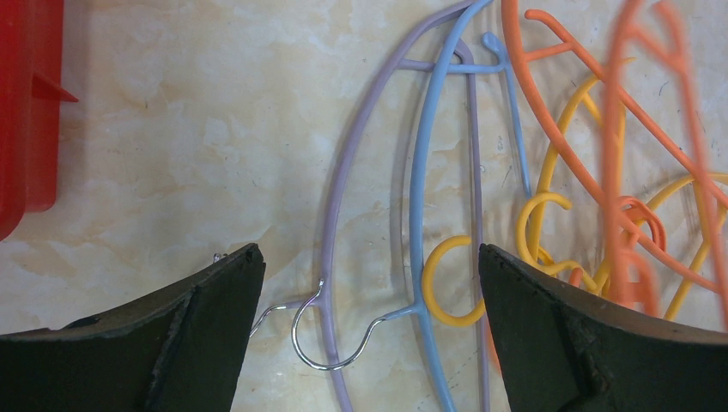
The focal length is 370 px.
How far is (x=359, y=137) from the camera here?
24.5 centimetres

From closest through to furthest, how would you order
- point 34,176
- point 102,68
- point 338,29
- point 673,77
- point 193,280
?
point 193,280 < point 34,176 < point 102,68 < point 338,29 < point 673,77

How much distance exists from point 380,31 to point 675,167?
0.974ft

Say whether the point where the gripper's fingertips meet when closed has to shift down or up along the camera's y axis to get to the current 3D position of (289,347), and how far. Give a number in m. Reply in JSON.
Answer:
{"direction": "down", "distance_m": 0.069}

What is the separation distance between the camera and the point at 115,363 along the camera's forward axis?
0.207 feet

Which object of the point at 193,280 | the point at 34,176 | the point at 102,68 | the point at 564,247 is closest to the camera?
the point at 193,280

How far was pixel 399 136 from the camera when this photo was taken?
257 mm

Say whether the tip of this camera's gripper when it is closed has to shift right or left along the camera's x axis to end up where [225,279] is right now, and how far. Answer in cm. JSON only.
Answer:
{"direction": "left", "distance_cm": 4.3}

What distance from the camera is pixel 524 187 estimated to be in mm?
286

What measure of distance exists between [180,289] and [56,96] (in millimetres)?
157

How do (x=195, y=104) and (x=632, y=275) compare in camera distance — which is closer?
(x=195, y=104)

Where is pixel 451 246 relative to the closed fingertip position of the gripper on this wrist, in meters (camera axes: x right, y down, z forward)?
(0.053, 0.007, 0.092)

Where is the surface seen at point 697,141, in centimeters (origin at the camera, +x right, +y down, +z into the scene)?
(30.9, -6.1, 34.6)

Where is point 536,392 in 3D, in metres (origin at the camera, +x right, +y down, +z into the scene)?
(0.044, 0.050, 0.098)

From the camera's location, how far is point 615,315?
0.079m

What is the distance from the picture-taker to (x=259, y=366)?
0.225 metres

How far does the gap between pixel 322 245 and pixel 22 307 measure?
160 mm

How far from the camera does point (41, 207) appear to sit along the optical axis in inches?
7.20

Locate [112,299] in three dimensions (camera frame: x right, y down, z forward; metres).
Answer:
(-0.143, 0.052, 0.204)

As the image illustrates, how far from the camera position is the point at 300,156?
0.778ft

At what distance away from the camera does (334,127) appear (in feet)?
0.800

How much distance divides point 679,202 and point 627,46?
5.89 inches

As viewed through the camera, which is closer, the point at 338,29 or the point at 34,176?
the point at 34,176

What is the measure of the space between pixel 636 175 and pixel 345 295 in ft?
0.904

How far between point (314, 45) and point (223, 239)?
0.449 ft

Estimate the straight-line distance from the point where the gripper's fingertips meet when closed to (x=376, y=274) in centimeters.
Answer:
10.4

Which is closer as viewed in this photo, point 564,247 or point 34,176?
point 34,176
